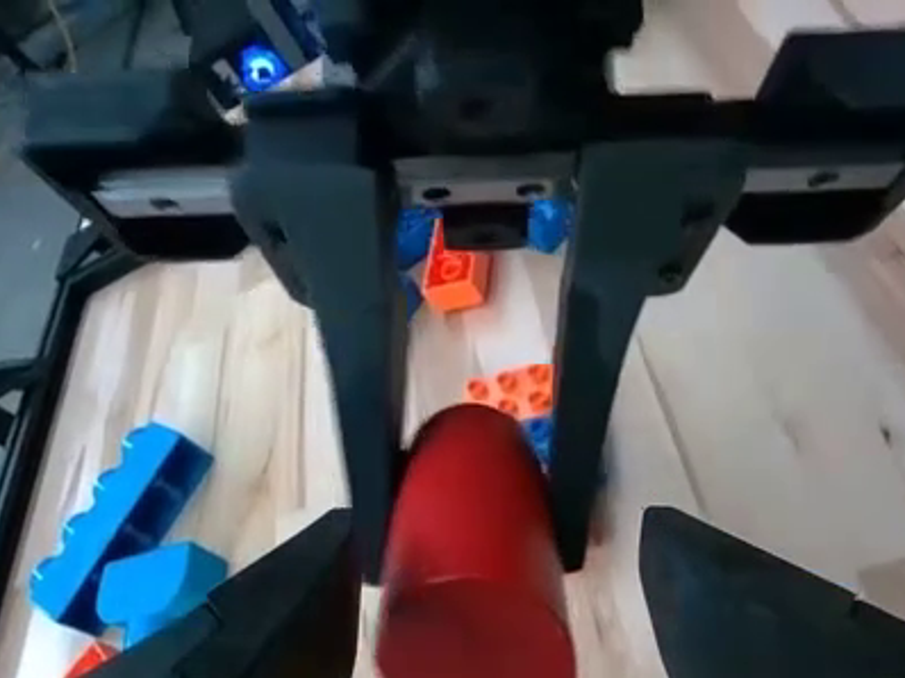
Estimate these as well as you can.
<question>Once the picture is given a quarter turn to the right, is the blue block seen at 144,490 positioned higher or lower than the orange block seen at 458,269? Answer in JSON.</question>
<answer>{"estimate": "higher"}</answer>
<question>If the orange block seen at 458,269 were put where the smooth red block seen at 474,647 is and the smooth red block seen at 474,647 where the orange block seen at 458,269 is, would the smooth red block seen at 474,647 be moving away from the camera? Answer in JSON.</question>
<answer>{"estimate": "yes"}</answer>
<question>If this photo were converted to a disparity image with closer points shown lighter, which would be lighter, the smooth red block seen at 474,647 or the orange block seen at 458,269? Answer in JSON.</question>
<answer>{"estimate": "the smooth red block"}</answer>
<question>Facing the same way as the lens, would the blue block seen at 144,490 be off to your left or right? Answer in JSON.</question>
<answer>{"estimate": "left"}</answer>
